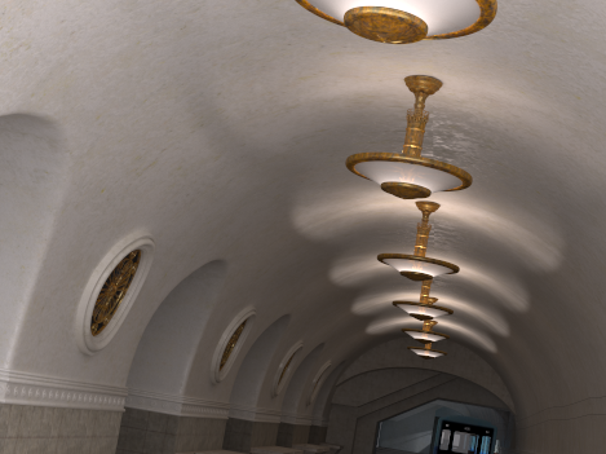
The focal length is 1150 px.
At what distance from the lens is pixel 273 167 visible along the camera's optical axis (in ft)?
37.0

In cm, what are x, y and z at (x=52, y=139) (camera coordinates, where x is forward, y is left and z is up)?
(783, 169, 59)

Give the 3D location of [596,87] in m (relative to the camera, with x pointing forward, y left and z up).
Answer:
(7.81, -1.99, 0.94)

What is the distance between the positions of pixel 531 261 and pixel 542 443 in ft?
36.3

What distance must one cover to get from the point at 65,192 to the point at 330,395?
24.9 m

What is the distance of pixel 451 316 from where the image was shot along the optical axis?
1022 inches

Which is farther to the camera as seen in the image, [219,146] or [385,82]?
[219,146]

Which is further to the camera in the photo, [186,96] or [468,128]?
[468,128]

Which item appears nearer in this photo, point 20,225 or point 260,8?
point 260,8

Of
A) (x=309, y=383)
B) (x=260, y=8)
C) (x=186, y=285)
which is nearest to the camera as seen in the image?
(x=260, y=8)

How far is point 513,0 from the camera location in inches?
281

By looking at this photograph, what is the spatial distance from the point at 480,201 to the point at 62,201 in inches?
234

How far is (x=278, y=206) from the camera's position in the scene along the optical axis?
12.8 meters

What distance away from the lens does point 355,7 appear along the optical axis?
17.5ft

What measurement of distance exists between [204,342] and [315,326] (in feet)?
25.1

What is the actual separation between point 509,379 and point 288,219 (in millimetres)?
17641

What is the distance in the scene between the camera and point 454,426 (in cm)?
4110

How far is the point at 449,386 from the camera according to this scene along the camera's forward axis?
3481 cm

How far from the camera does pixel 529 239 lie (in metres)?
13.7

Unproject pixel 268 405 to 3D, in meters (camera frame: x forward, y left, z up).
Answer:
(21.74, 0.67, -3.41)

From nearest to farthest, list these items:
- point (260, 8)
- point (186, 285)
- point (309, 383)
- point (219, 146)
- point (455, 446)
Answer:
point (260, 8)
point (219, 146)
point (186, 285)
point (309, 383)
point (455, 446)

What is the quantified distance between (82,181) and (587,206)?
4730 millimetres

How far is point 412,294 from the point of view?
75.4 ft
